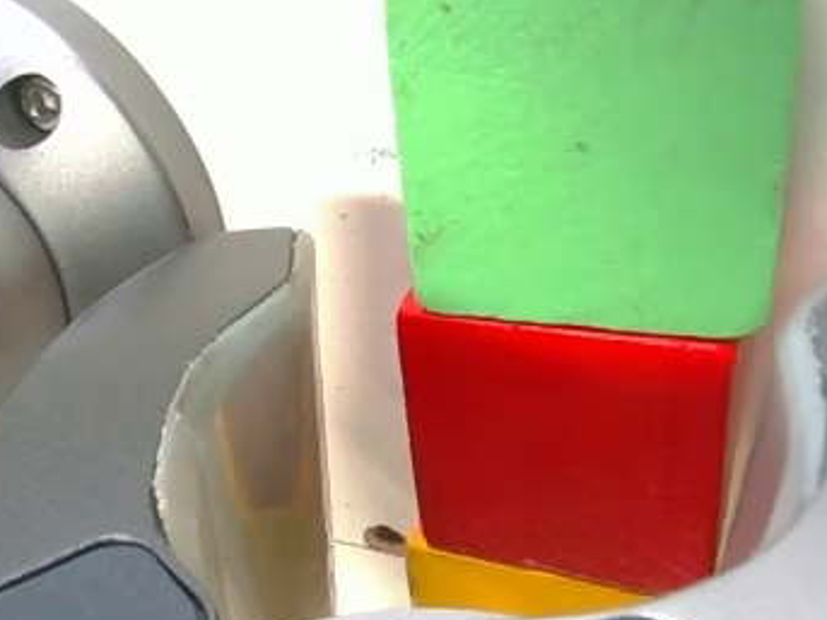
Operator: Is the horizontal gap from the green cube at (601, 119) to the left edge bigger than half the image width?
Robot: Yes
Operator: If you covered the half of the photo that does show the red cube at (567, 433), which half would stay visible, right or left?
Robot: Left
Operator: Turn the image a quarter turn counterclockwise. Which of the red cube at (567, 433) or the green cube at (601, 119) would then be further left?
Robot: The green cube
